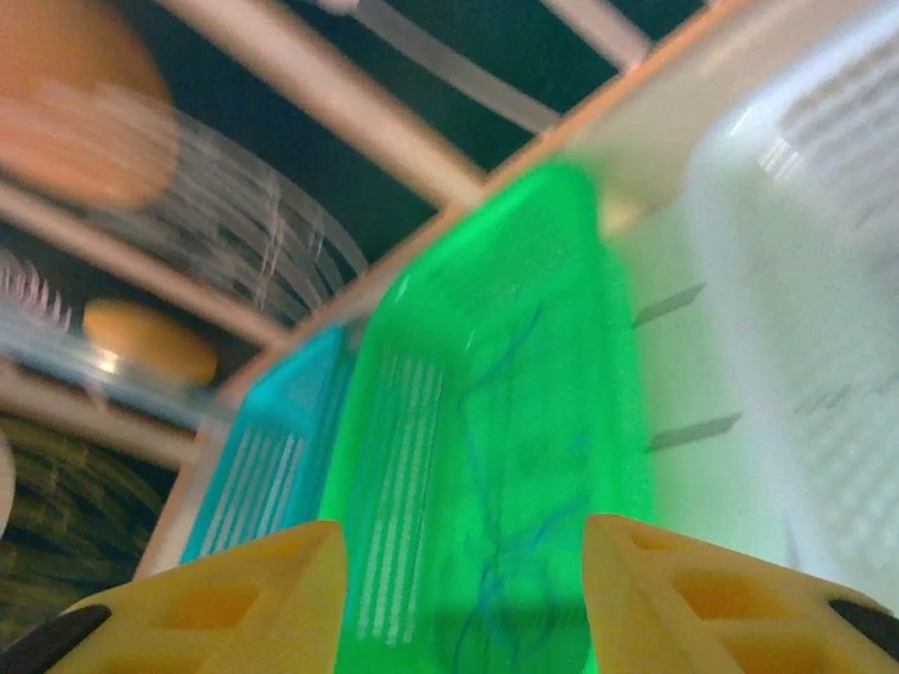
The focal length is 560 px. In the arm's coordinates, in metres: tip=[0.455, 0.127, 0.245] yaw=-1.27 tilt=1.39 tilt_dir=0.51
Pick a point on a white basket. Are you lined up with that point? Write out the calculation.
White basket: at (815, 281)
Where the gripper would land, going straight down: below the picture
Gap right in the picture ≈ 0.064 m
Gap up in the picture ≈ 0.177 m
Picture right, in the arm's axes = (cos(yaw), sin(yaw)) = (cos(-1.27), sin(-1.27)) = (0.296, -0.955)
Picture up, in the arm's axes = (-sin(yaw), cos(yaw)) = (0.955, 0.296)
Move = gap right × picture right + gap up × picture up = 0.064 × (0.296, -0.955) + 0.177 × (0.955, 0.296) = (0.188, -0.009) m
Target = tip + move = (0.455, 0.127) + (0.188, -0.009) = (0.643, 0.118) m
Length of the move = √(0.188² + (-0.009)²) = 0.188 m
Lined up (within 0.02 m)? 0.188 ≥ 0.02, so no
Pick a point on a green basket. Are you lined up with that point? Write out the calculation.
Green basket: at (422, 421)
Where the gripper would land, going straight down: below the picture
Gap right in the picture ≈ -0.241 m
Gap up in the picture ≈ 0.275 m
Picture right, in the arm's axes = (cos(yaw), sin(yaw)) = (cos(-1.27), sin(-1.27)) = (0.296, -0.955)
Picture up, in the arm's axes = (-sin(yaw), cos(yaw)) = (0.955, 0.296)
Move = gap right × picture right + gap up × picture up = -0.241 × (0.296, -0.955) + 0.275 × (0.955, 0.296) = (0.191, 0.312) m
Target = tip + move = (0.455, 0.127) + (0.191, 0.312) = (0.646, 0.439) m
Length of the move = √(0.191² + 0.312²) = 0.366 m
Lined up (within 0.02 m)? 0.366 ≥ 0.02, so no
